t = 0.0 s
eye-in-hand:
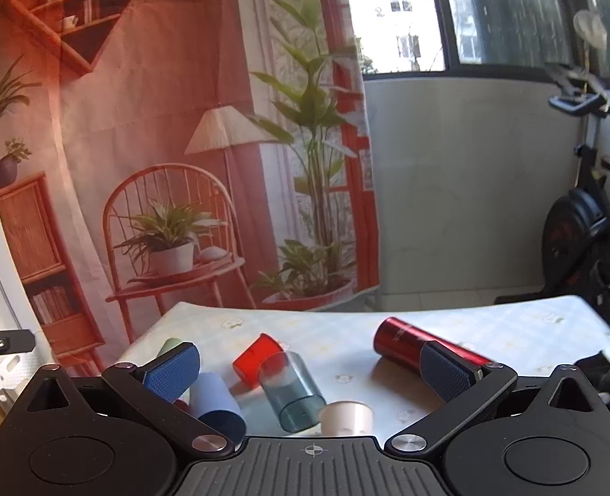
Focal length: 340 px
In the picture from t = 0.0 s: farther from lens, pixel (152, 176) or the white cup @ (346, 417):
pixel (152, 176)
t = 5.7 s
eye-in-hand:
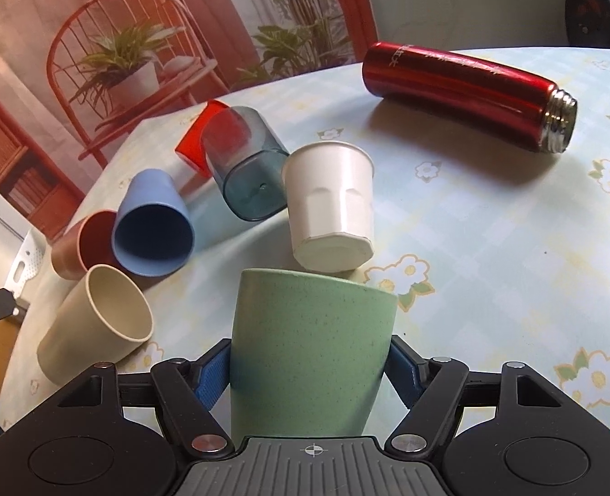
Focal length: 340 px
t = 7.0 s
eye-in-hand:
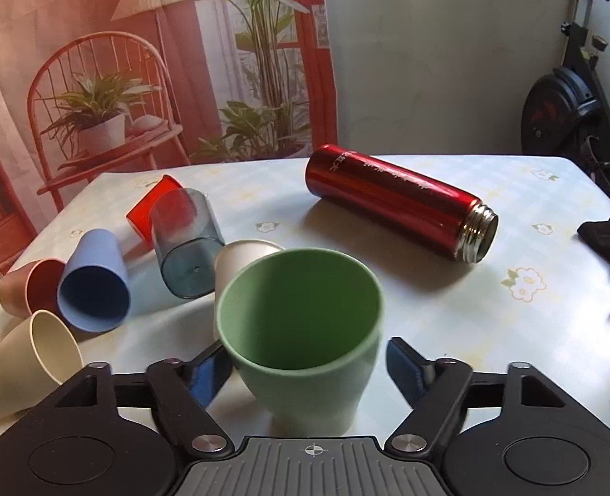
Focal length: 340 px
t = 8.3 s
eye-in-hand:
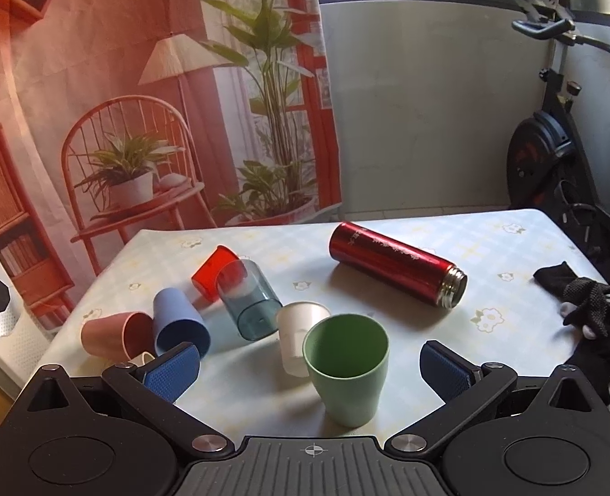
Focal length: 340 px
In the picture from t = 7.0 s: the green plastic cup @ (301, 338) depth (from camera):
16.1 cm
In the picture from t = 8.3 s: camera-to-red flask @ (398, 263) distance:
42.3 cm
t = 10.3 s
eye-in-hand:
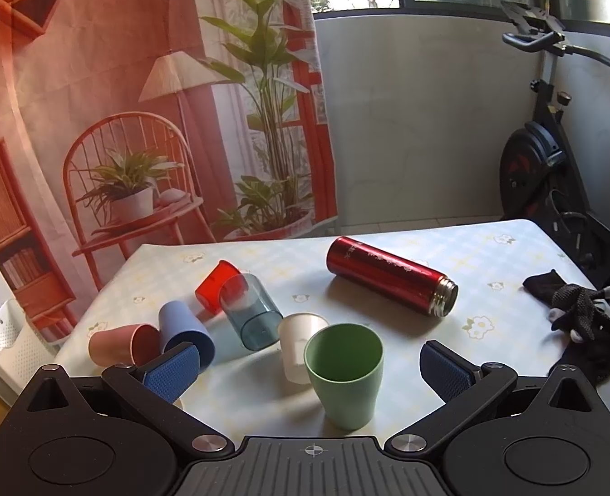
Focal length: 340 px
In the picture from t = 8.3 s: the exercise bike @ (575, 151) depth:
78.8 cm
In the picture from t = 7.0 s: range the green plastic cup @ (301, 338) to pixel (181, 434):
10.5 cm
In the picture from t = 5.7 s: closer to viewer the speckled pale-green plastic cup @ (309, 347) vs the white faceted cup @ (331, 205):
the speckled pale-green plastic cup
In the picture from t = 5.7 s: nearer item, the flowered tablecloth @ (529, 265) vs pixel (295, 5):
the flowered tablecloth @ (529, 265)
